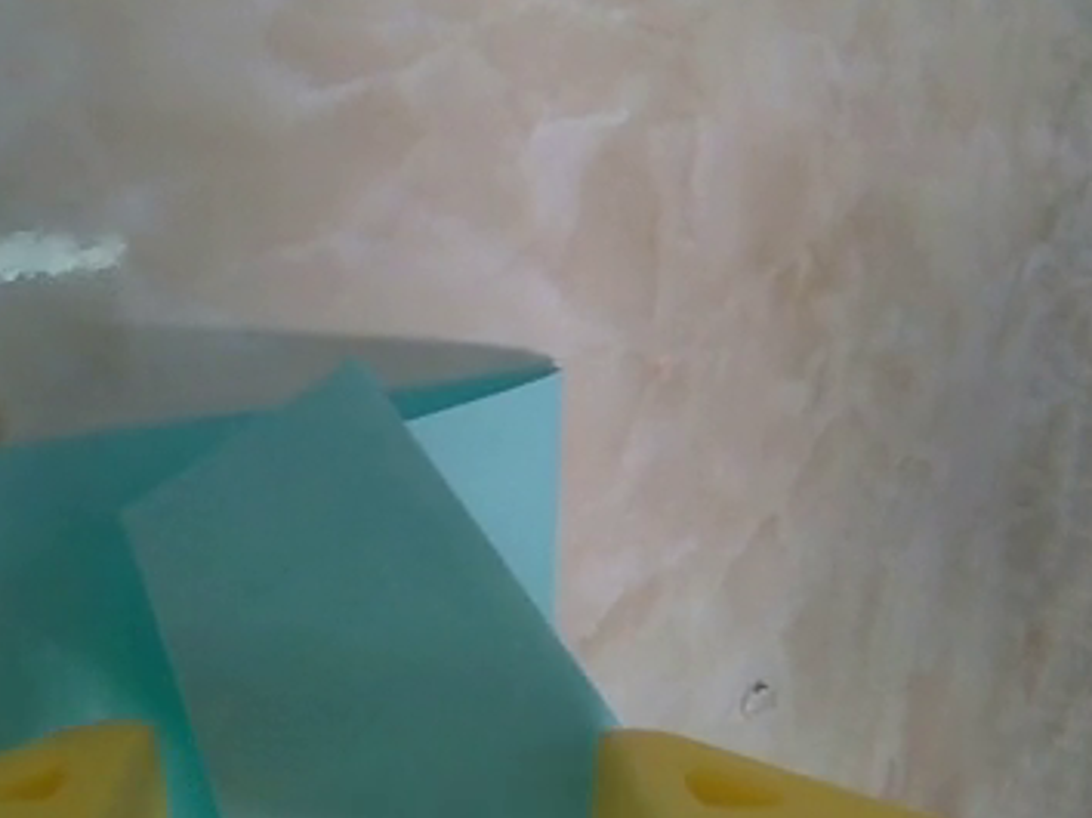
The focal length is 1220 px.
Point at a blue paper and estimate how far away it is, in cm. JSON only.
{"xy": [399, 723], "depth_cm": 9.6}
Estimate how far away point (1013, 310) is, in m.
0.278
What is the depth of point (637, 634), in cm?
16.7
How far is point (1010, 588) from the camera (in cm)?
29.8
